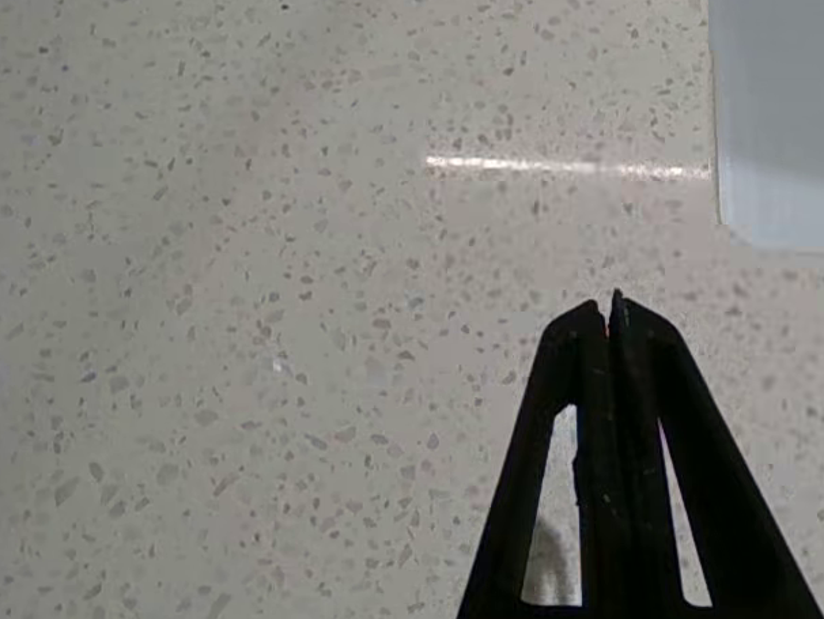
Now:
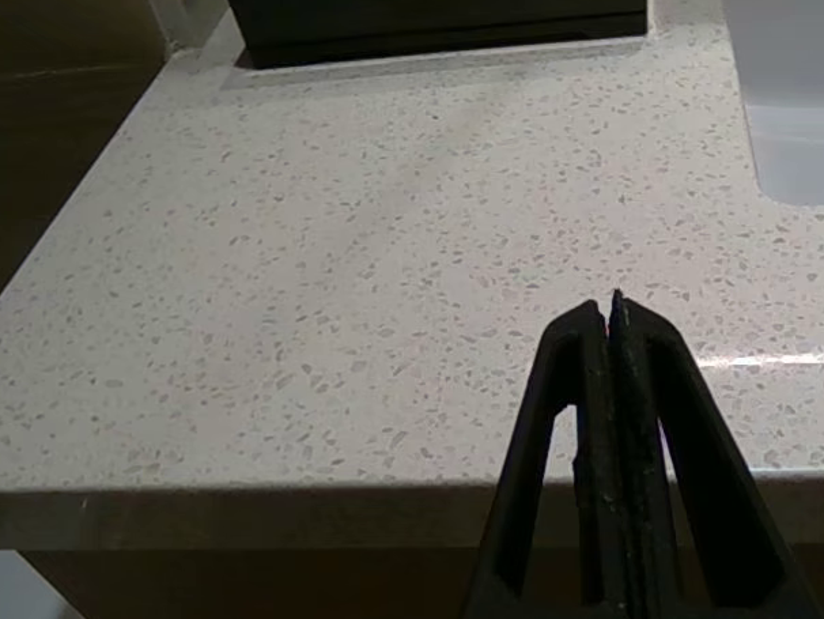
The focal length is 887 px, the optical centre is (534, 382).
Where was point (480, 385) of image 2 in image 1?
[332, 524]
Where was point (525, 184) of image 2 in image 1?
[406, 158]
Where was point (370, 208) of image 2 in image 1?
[187, 177]
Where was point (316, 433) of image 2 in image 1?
[112, 586]
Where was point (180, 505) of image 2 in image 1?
out of view
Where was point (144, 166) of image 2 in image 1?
out of view
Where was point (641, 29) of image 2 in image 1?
out of view
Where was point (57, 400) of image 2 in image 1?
out of view
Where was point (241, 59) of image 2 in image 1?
out of view
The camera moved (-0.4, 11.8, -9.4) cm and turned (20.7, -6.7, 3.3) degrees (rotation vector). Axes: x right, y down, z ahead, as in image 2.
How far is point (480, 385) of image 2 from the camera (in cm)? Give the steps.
Same point in image 1: (332, 524)
Lens distortion: small
Without the rotation = (332, 524) rotated by (-20.7, 6.7, -3.3) degrees = (439, 893)
Parallax in y = 893 - 385 = 508 px
Pixels from centre = 893 - 382 = 511 px
Depth = (focal length * move down - pixels from centre * move ahead) / parallax = (887 * 11.8 - 511 * (-9.4)) / 508 = (10466.6 - (-4803.4)) / 508 = 15270 / 508 = 30.1 cm
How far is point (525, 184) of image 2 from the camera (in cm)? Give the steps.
Same point in image 1: (406, 158)
Lens distortion: small
Without the rotation = (406, 158) rotated by (-20.7, 6.7, -3.3) degrees = (510, 489)
Parallax in y = 489 - 184 = 305 px
Pixels from centre = 489 - 382 = 107 px
Depth = (focal length * move down - pixels from centre * move ahead) / parallax = (887 * 11.8 - 107 * (-9.4)) / 305 = (10466.6 - (-1005.8)) / 305 = 11472.4 / 305 = 37.6 cm
